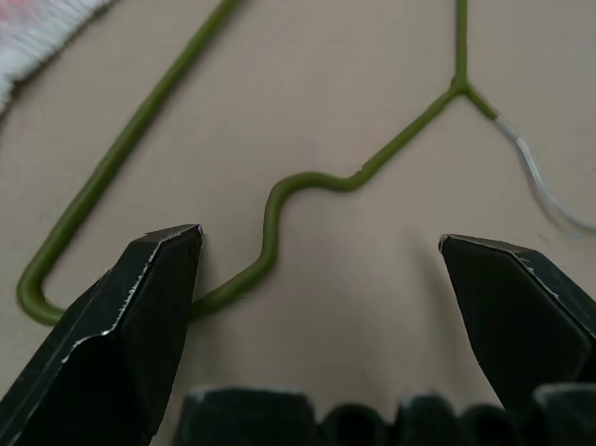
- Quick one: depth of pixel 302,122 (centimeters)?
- about 12.9 cm
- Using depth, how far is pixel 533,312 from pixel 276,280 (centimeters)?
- about 6.2 cm
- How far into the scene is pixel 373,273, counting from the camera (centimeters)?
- about 12.0 cm
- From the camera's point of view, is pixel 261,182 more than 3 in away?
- yes
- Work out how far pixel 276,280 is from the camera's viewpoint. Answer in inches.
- about 4.3 in
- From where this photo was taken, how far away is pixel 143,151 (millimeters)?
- about 109 mm
